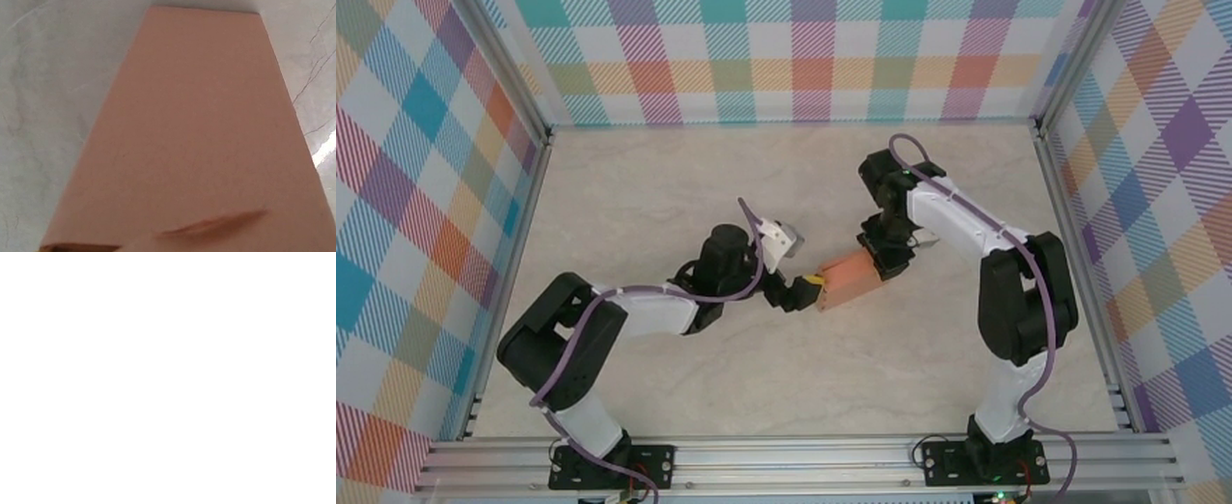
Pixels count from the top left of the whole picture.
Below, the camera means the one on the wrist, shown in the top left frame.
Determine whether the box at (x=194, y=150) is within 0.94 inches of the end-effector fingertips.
No
